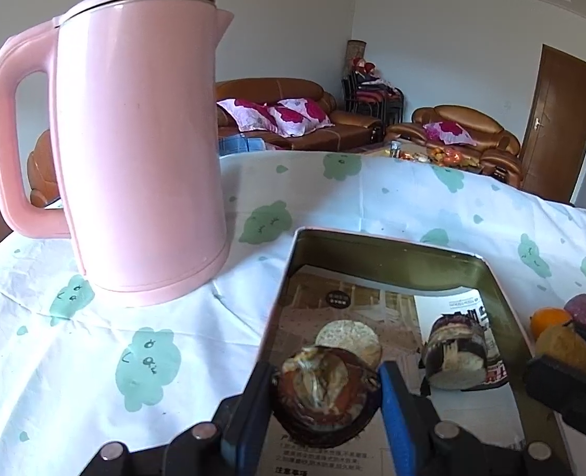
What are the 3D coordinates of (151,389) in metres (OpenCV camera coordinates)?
(-0.085, 0.084, 0.157)

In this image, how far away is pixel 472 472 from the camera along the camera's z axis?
0.157 ft

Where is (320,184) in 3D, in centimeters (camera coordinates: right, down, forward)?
(2.9, -5.9, 34.4)

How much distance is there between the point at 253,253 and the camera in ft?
0.946

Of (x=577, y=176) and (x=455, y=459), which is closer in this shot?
(x=455, y=459)

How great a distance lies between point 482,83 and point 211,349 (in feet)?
14.434

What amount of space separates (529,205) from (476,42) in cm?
418.4

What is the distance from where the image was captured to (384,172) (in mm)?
356

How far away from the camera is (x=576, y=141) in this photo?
2.731m

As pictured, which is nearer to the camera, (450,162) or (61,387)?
(61,387)

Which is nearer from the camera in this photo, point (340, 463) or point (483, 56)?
point (340, 463)

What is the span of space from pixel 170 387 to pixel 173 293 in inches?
3.30

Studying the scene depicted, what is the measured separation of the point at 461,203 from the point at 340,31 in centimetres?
439.5

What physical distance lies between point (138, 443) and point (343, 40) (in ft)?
15.493

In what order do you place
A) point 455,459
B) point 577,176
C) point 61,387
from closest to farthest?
point 455,459 → point 61,387 → point 577,176

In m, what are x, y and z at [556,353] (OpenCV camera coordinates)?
(0.096, 0.039, 0.081)

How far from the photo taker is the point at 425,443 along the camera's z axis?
2.46 inches

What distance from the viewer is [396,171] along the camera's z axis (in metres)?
0.357

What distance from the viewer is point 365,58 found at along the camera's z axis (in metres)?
3.944

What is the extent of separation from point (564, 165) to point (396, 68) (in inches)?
101.42

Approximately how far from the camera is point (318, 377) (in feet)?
0.320

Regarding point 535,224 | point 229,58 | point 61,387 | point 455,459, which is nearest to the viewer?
point 455,459

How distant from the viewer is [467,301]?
22.1 centimetres
